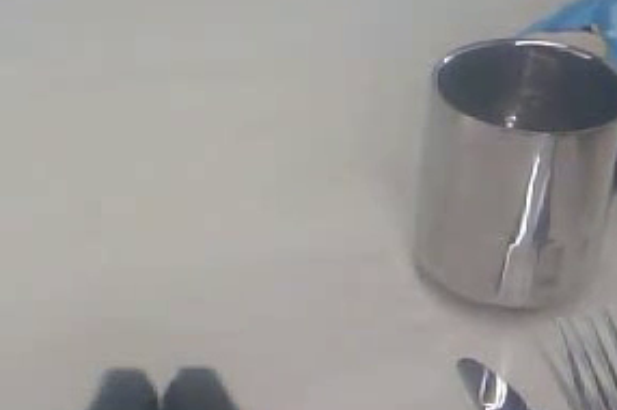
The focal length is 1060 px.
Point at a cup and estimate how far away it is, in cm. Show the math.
Pixel: (523, 193)
Edges: (503, 304), (537, 41)
Apparent span = sqrt((537 - 503)^2 + (304 - 41)^2) = 265 px
Physical span: about 9.7 cm
Distance from the camera = focal length * physical span / apparent span = 1060 * 9.7 / 265 = 38.8 cm
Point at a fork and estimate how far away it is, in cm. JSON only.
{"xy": [605, 387], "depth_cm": 35.3}
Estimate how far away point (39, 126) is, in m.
0.507
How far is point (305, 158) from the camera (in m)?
0.476
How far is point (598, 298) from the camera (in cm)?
39.3
